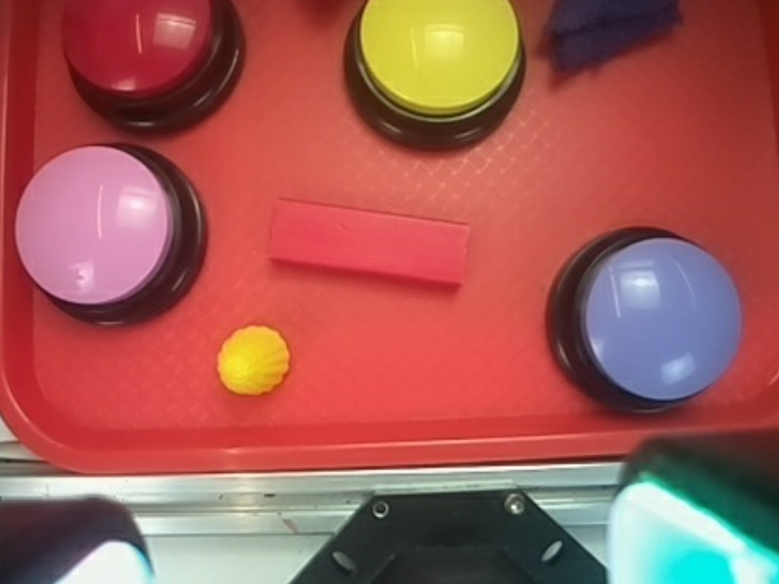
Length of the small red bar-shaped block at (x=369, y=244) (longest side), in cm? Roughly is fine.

Around 9 cm, longest side.

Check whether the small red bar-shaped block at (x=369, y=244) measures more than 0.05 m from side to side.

no

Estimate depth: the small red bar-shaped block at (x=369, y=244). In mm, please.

Roughly 282 mm from the viewpoint.

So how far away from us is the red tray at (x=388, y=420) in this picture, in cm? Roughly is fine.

The depth is 29 cm.

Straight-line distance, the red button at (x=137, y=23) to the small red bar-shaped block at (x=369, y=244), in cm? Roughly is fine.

Around 14 cm.

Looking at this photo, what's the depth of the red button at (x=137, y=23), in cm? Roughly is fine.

The red button at (x=137, y=23) sits about 27 cm away.

